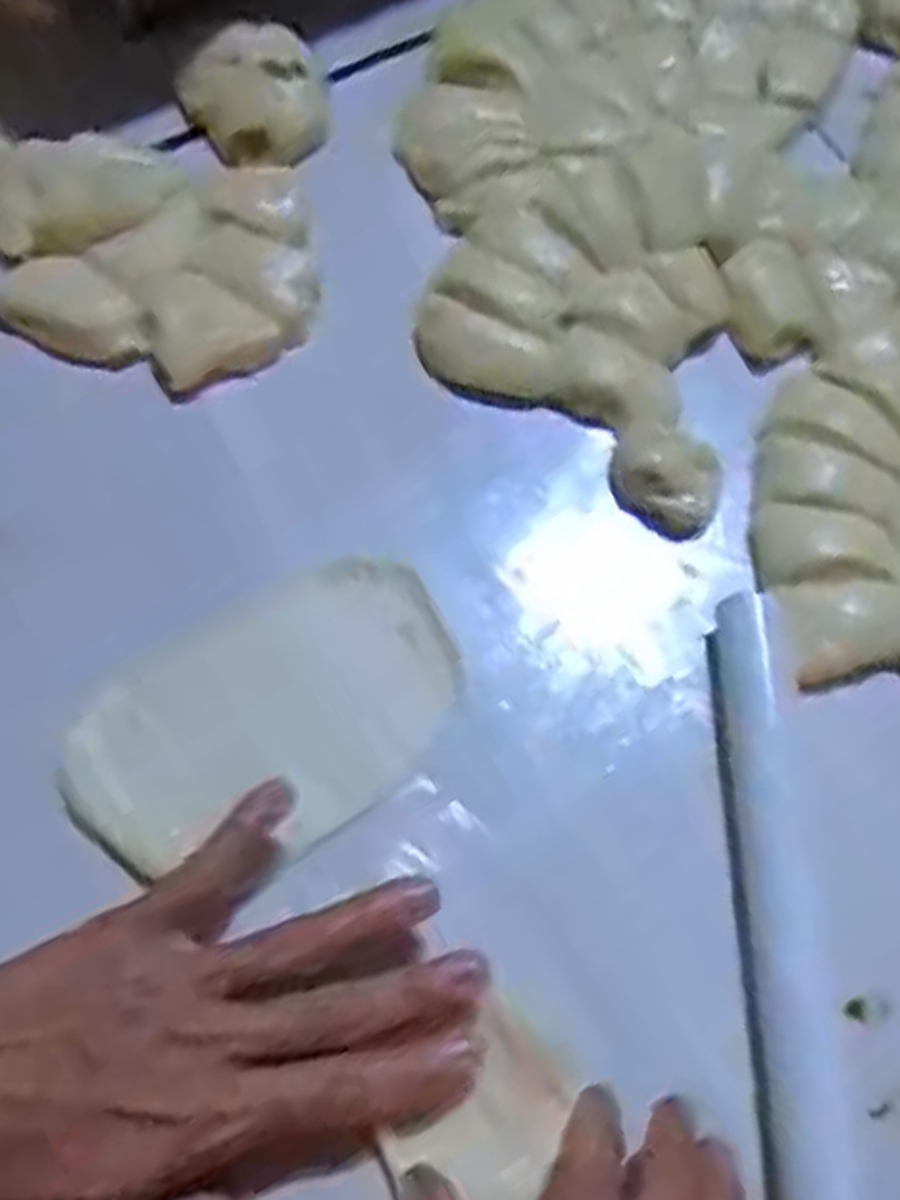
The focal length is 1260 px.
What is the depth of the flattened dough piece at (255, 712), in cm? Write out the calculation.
Opposite edges: (84, 830), (449, 631)
Physical size ≈ 14.5 cm
Size in the image = √((449 - 84)² + (830 - 631)²) = 416 px
Distance = focal length × physical size / size in the image = 1260 × 14.5 / 416 = 43.9 cm
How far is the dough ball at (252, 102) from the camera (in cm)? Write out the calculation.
Opposite edges: (175, 92), (327, 92)
Physical size ≈ 6.4 cm
Size in the image = 327 - 175 = 152 px
Distance = focal length × physical size / size in the image = 1260 × 6.4 / 152 = 53.1 cm
